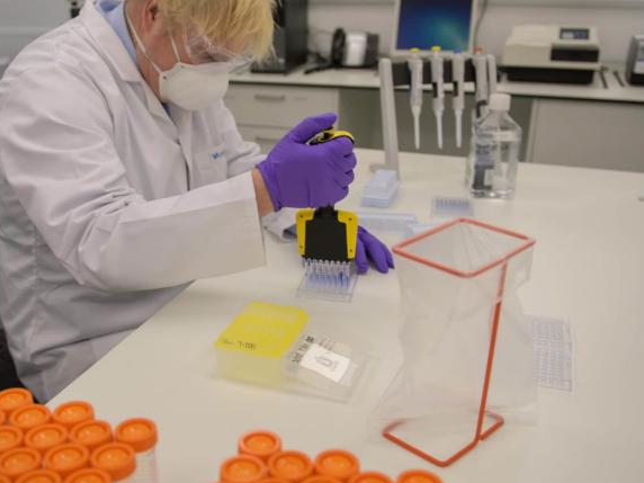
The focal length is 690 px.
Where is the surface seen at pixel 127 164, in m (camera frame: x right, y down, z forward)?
(-0.37, -0.15, 1.30)

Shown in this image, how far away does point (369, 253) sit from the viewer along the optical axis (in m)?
1.30

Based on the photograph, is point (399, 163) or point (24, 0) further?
point (24, 0)

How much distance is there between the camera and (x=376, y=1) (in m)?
3.41

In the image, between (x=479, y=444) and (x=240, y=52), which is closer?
(x=479, y=444)

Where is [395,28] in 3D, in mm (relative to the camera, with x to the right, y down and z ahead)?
(326, -963, 3226)

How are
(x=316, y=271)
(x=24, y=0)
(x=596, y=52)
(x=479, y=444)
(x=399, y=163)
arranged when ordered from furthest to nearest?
(x=596, y=52) > (x=24, y=0) > (x=399, y=163) > (x=316, y=271) > (x=479, y=444)

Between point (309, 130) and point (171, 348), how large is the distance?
0.49 meters

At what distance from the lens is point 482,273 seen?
0.76 m

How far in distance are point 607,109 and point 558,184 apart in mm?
1081

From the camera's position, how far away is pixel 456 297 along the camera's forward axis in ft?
2.57

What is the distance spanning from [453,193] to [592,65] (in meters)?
1.42

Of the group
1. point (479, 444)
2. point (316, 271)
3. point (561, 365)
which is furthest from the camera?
point (316, 271)

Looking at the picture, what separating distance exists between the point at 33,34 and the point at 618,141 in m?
2.20

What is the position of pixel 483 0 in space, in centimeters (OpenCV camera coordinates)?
(71, -108, 325)

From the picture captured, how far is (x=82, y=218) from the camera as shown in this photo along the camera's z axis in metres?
1.07

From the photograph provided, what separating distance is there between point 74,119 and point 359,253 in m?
0.56

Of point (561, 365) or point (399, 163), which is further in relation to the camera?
point (399, 163)

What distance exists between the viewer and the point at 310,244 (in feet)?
3.88

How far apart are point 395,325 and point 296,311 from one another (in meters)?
0.17

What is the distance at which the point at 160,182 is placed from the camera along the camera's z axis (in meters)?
1.36

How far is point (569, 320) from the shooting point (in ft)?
3.76

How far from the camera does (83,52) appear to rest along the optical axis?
125cm
